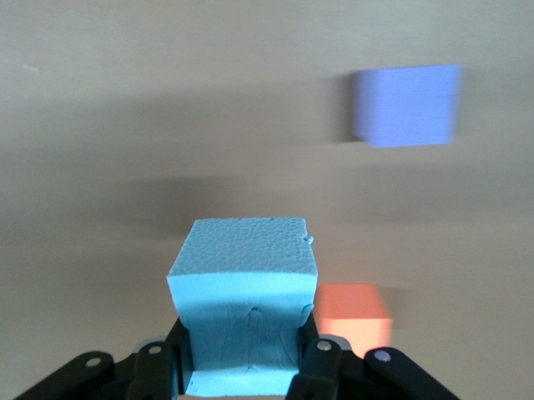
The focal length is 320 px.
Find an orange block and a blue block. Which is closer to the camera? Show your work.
Orange block: at (349, 312), depth ≈ 35.2 cm
Blue block: at (405, 106), depth ≈ 25.2 cm
Depths: 25.2 < 35.2
Answer: blue block
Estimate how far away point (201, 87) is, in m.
0.308
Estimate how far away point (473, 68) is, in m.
0.293
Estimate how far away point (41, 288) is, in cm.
40.9
